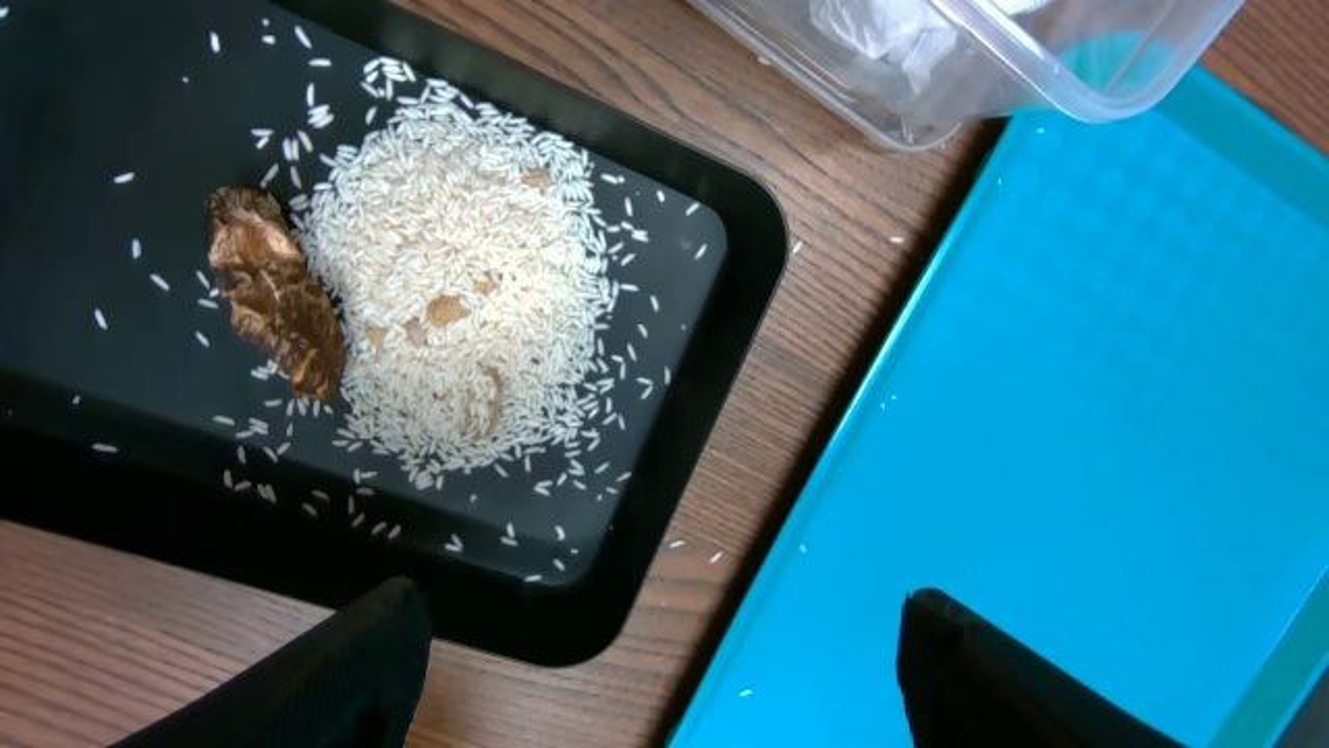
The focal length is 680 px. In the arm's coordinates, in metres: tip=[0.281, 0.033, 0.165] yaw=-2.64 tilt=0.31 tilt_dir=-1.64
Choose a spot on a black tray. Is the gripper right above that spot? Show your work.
Black tray: pixel (140, 499)
Spot straight below the gripper: (587, 378)
Offset right in the picture ≈ -0.161 m
Offset up in the picture ≈ -0.040 m
Picture right, in the arm's axes = (cos(yaw), sin(yaw)) = (cos(-2.64), sin(-2.64)) = (-0.877, -0.481)
Picture up, in the arm's axes = (-sin(yaw), cos(yaw)) = (0.481, -0.877)
Move = offset right * picture right + offset up * picture up = -0.161 * (-0.877, -0.481) + (-0.040) * (0.481, -0.877) = (0.122, 0.113) m
Target = tip + move = (0.281, 0.033) + (0.122, 0.113) = (0.403, 0.146) m
Length of the move = sqrt(0.122^2 + 0.113^2) = 0.166 m
Lined up (within 0.02 m)? 0.166 >= 0.02, so no
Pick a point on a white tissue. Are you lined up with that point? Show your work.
White tissue: pixel (898, 30)
Spot straight below the gripper: (587, 378)
Offset right in the picture ≈ 0.102 m
Offset up in the picture ≈ 0.122 m
Picture right, in the arm's axes = (cos(yaw), sin(yaw)) = (cos(-2.64), sin(-2.64)) = (-0.877, -0.481)
Picture up, in the arm's axes = (-sin(yaw), cos(yaw)) = (0.481, -0.877)
Move = offset right * picture right + offset up * picture up = 0.102 * (-0.877, -0.481) + 0.122 * (0.481, -0.877) = (-0.031, -0.156) m
Target = tip + move = (0.281, 0.033) + (-0.031, -0.156) = (0.250, -0.123) m
Length of the move = sqrt((-0.031)^2 + (-0.156)^2) = 0.159 m
Lined up (within 0.02 m)? 0.159 >= 0.02, so no
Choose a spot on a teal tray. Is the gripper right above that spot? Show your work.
Teal tray: pixel (1072, 474)
Spot straight below the gripper: (587, 378)
Offset right in the picture ≈ 0.219 m
Offset up in the picture ≈ -0.050 m
Picture right, in the arm's axes = (cos(yaw), sin(yaw)) = (cos(-2.64), sin(-2.64)) = (-0.877, -0.481)
Picture up, in the arm's axes = (-sin(yaw), cos(yaw)) = (0.481, -0.877)
Move = offset right * picture right + offset up * picture up = 0.219 * (-0.877, -0.481) + (-0.050) * (0.481, -0.877) = (-0.216, -0.061) m
Target = tip + move = (0.281, 0.033) + (-0.216, -0.061) = (0.065, -0.028) m
Length of the move = sqrt((-0.216)^2 + (-0.061)^2) = 0.224 m
Lined up (within 0.02 m)? 0.224 >= 0.02, so no
